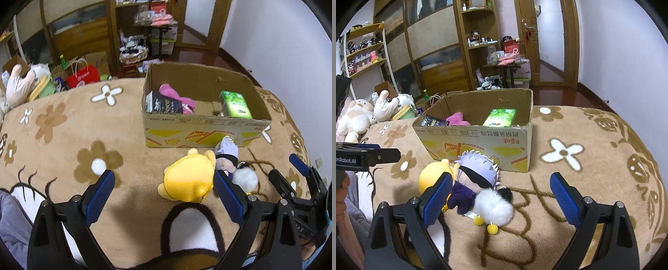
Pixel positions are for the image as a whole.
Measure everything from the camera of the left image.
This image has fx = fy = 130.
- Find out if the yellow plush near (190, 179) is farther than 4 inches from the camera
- yep
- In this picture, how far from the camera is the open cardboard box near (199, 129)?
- 7.8 inches
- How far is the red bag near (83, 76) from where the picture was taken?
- 26.5 inches
